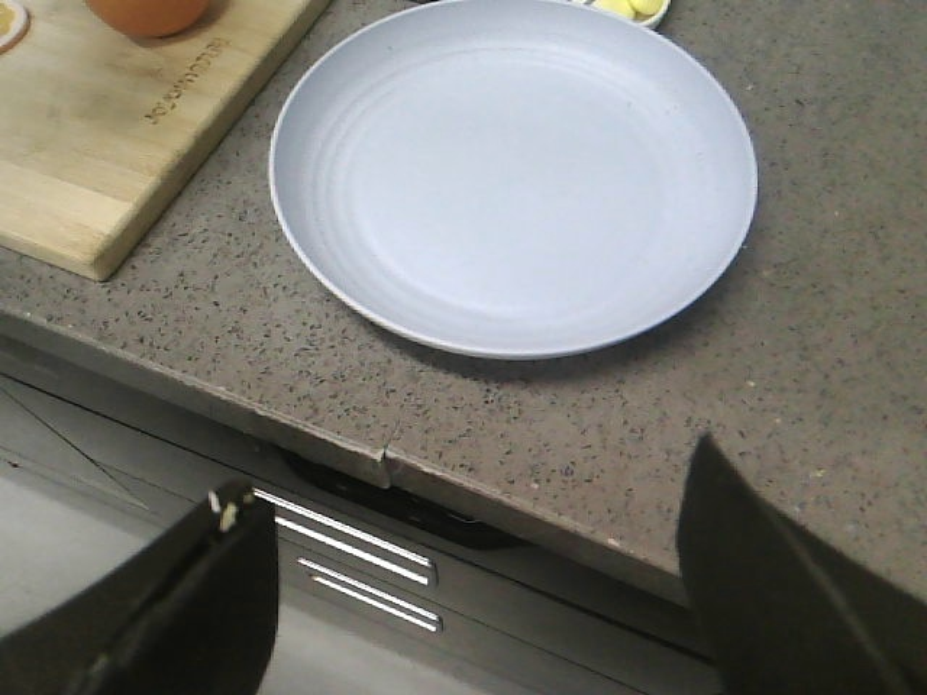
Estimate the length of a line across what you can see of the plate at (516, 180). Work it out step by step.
Real size ~ 22.2 cm
Edge pixels: (271, 179), (756, 179)
Size in the image = 756 - 271 = 485 px
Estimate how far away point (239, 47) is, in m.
0.396
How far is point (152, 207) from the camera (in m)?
0.346
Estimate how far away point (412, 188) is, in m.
0.359
